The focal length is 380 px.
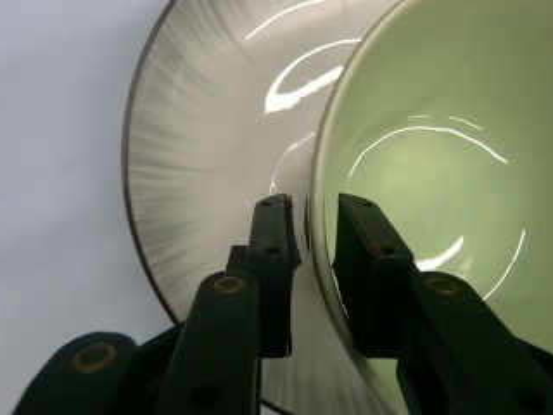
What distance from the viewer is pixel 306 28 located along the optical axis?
0.149 meters

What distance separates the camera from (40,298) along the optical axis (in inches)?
5.22

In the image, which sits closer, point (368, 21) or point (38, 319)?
point (38, 319)

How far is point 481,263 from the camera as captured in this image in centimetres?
15.1

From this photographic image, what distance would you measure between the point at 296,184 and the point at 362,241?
2.72 inches

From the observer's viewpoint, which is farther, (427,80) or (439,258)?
(439,258)

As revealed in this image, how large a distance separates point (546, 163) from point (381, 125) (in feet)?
0.218

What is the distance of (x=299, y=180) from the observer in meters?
0.146

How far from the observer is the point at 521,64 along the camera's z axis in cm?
11.8

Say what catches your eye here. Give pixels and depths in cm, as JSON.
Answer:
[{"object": "glossy pale-green ceramic bowl", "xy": [496, 173], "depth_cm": 15.2}, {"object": "grey saucer", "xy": [196, 182], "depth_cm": 13.4}]

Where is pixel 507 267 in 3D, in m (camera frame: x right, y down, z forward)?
(0.093, 0.024, 0.149)

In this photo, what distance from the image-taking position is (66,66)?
5.51 inches

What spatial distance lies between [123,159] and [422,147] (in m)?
0.110

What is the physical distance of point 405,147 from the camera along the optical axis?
14.6cm

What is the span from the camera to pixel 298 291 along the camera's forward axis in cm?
13.7

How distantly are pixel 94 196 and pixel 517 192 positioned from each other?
166 mm

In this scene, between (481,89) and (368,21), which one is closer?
(481,89)

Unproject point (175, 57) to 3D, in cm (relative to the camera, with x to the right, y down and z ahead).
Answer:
(-3.4, -5.0, 12.5)
